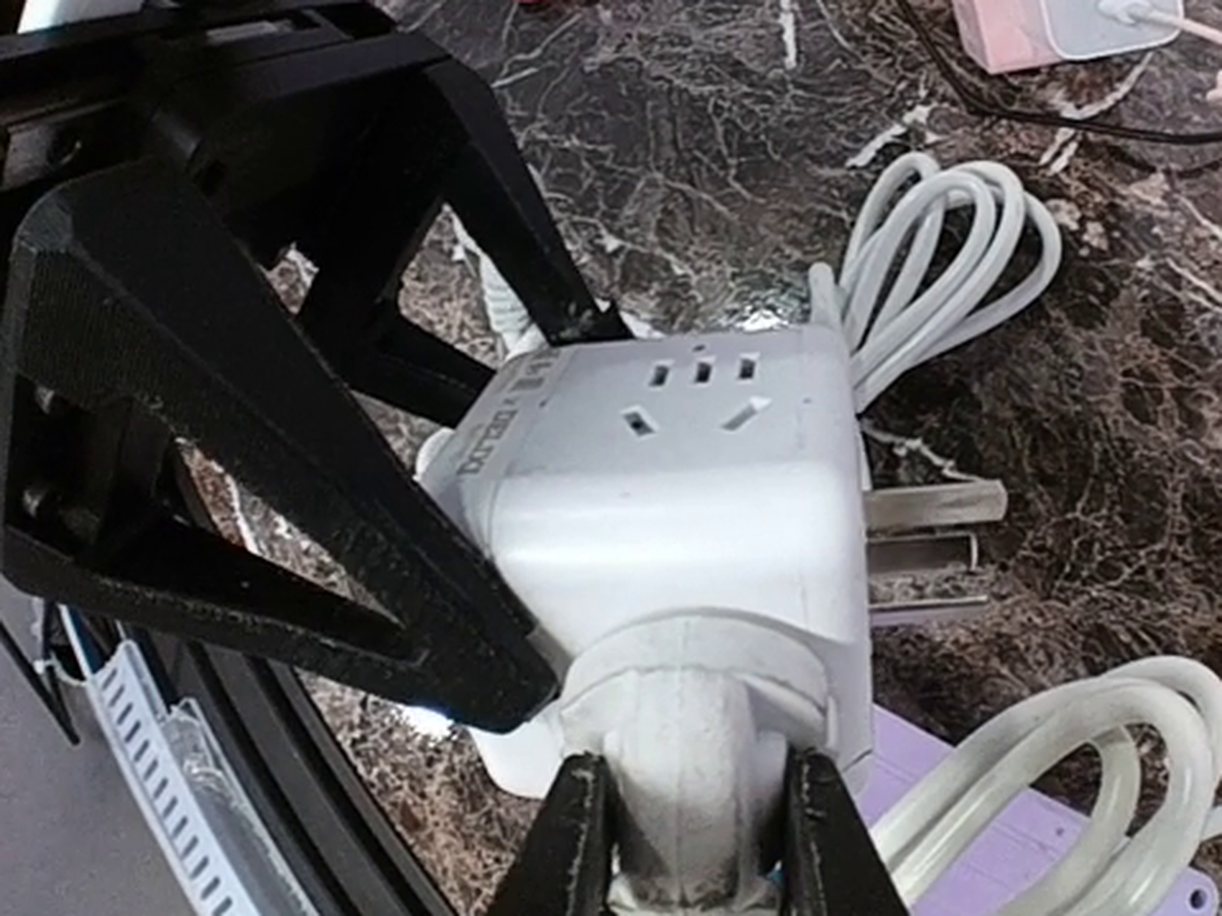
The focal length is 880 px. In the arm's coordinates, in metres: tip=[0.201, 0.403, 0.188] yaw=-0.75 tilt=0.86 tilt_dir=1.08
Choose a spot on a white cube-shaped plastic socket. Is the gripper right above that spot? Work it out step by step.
White cube-shaped plastic socket: pixel (679, 475)
Where the gripper would land: (701, 795)
Error right in the image ≈ 0.001 m
Error up in the image ≈ 0.037 m
Image right, in the arm's axes = (cos(yaw), sin(yaw)) = (cos(-0.75), sin(-0.75)) = (0.732, -0.682)
Image up, in the arm's axes = (-sin(yaw), cos(yaw)) = (0.682, 0.732)
Move = error right × image right + error up × image up = 0.001 × (0.732, -0.682) + 0.037 × (0.682, 0.732) = (0.026, 0.026) m
New position = tip + move = (0.201, 0.403) + (0.026, 0.026) = (0.227, 0.429) m
Length of the move = √(0.026² + 0.026²) = 0.037 m
Lined up (within 0.02 m)? 0.037 ≥ 0.02, so no
